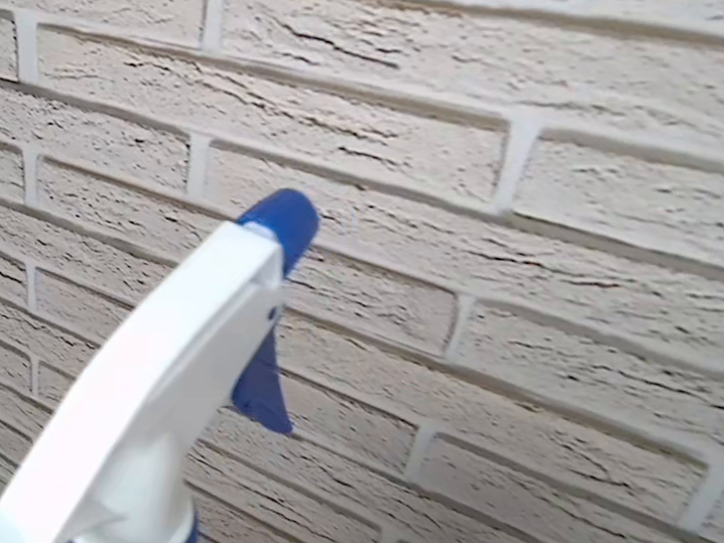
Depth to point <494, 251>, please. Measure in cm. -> 41.3
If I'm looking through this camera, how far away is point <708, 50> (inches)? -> 13.9
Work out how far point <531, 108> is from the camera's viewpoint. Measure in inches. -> 14.9
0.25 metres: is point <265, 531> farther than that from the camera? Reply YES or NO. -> YES.
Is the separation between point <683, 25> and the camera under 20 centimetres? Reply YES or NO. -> NO.
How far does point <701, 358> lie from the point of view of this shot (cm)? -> 40.8
